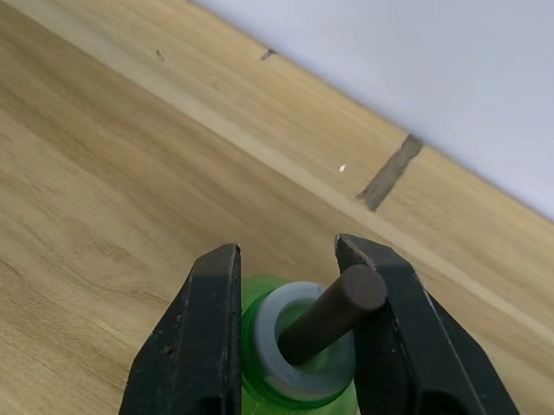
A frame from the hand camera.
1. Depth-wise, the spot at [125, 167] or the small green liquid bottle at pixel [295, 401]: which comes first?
small green liquid bottle at pixel [295, 401]
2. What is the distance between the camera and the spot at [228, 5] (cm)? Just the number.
20.7
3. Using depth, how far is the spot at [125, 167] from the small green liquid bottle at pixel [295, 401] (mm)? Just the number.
99
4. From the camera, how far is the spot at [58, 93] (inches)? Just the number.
6.1
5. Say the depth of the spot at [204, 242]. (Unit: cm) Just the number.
14.7
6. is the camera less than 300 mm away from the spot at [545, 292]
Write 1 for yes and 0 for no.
1
